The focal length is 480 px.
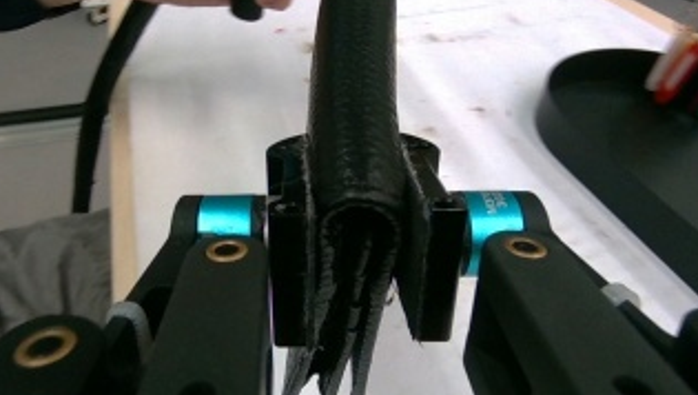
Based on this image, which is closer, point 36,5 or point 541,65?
point 36,5

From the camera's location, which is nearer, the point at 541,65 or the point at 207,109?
the point at 207,109

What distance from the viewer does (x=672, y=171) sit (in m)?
0.336

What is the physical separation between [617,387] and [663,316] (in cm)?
24.1

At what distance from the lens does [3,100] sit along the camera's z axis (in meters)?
1.467

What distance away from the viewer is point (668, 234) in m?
0.272

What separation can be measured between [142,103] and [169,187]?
0.106 m

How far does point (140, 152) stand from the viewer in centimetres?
32.4

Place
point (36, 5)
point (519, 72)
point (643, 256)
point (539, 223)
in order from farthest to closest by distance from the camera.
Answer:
point (519, 72) > point (36, 5) > point (643, 256) > point (539, 223)

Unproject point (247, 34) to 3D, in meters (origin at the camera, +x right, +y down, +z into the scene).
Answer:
(-0.098, -0.156, 0.456)

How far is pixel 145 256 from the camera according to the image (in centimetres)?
25.9

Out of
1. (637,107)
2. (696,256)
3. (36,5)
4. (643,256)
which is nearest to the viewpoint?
(696,256)

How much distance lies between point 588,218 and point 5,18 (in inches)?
15.65

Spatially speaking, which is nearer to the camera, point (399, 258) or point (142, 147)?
point (399, 258)

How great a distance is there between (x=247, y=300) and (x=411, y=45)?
0.426 meters

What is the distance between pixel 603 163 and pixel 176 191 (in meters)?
0.263

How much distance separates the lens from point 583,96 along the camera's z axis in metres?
0.396

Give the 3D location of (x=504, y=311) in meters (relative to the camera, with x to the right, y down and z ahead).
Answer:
(0.022, 0.016, 0.070)

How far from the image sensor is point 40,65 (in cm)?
163.7

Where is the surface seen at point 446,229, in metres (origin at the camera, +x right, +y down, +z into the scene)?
(0.016, 0.005, 0.083)

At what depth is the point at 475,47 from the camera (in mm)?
456

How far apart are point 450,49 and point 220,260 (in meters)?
0.420

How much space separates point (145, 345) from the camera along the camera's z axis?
6.7 cm
